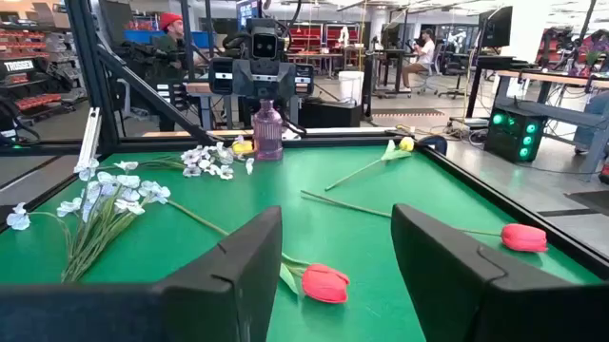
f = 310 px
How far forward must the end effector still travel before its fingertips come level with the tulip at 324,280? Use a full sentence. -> Depth-wise, along the approach, the tulip at 324,280 lies in front of the fingers by 0.146 m.
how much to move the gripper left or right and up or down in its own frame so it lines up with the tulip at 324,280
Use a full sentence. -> The in-plane displacement from the gripper axis to the tulip at 324,280 amounts to 0.010 m to the right and 0.150 m down.
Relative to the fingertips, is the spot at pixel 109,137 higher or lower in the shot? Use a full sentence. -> In the shot, the spot at pixel 109,137 appears higher than the fingertips.
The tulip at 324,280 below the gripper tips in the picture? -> Yes.
